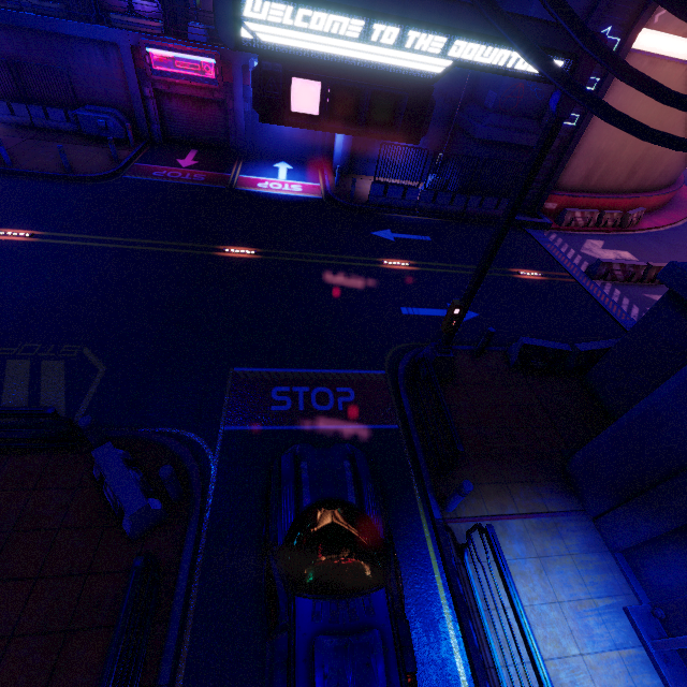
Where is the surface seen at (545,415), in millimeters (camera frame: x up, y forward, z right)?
(-1950, 9242, 5444)

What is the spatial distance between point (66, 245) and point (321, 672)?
14.1m

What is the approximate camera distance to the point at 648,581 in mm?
6340

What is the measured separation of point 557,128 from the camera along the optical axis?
18.4ft

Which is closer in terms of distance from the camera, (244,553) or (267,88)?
(267,88)

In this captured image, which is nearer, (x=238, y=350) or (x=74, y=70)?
(x=238, y=350)

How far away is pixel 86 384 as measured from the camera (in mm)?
8078

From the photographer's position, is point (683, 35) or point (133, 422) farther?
point (683, 35)

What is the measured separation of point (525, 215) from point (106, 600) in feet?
76.7

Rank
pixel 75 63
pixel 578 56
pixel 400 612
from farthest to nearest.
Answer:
1. pixel 75 63
2. pixel 578 56
3. pixel 400 612

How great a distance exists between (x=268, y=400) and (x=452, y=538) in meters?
4.96

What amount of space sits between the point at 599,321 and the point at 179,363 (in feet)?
49.0

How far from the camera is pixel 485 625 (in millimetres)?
5680

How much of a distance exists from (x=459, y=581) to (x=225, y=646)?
4.01m

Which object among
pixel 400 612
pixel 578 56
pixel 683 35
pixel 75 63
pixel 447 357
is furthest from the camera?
pixel 75 63

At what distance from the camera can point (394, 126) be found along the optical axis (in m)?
5.37

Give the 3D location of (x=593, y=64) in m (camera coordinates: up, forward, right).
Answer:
(4.06, 5.00, 3.64)

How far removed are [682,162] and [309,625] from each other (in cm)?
3387

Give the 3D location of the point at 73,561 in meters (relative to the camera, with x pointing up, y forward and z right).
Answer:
(-3.52, 5.54, -4.36)

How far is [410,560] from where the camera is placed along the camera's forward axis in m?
6.45

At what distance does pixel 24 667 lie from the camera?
466 centimetres

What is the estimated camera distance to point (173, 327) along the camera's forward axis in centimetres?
979

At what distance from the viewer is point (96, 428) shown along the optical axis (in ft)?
20.9
